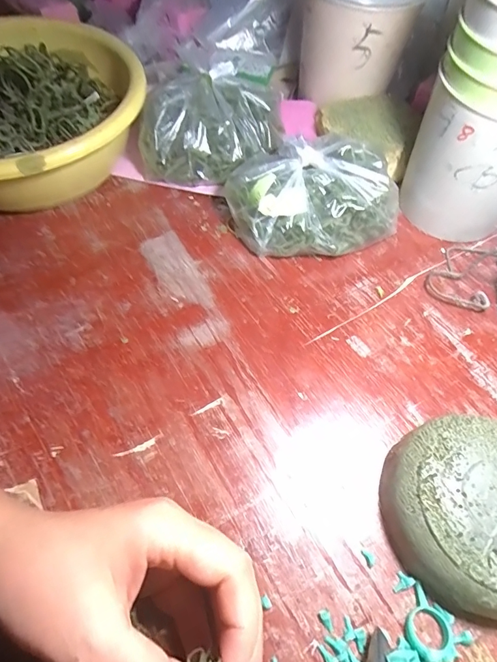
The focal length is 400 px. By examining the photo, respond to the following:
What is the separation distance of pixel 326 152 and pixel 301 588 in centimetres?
31.7

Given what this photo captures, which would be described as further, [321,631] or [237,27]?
[237,27]

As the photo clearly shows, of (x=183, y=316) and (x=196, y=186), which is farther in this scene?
(x=196, y=186)

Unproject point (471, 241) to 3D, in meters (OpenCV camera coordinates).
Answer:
(0.206, -0.083, 0.369)

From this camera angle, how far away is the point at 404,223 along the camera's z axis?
38.1 centimetres

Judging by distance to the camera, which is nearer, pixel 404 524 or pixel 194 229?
pixel 404 524

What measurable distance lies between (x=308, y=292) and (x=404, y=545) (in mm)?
193

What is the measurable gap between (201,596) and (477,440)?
18.1 cm

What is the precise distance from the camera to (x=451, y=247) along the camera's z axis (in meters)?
0.365

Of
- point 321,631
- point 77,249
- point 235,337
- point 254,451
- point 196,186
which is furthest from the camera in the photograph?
point 196,186

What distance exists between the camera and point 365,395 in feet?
0.947

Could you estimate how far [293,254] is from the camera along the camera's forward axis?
1.127ft

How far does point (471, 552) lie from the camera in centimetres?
20.8

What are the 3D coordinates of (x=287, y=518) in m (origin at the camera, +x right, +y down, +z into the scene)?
(0.024, 0.116, 0.246)

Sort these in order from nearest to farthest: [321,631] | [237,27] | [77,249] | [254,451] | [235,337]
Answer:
[321,631], [254,451], [235,337], [77,249], [237,27]

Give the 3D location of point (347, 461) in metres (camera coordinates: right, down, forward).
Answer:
(0.066, 0.087, 0.266)

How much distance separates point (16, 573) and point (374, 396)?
23.1 centimetres

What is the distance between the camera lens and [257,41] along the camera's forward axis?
1.535ft

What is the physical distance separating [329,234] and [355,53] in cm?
18.6

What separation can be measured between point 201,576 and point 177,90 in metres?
0.380

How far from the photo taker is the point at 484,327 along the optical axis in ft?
1.054

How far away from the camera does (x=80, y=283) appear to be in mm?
330

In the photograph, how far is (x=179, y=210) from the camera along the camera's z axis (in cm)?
37.4
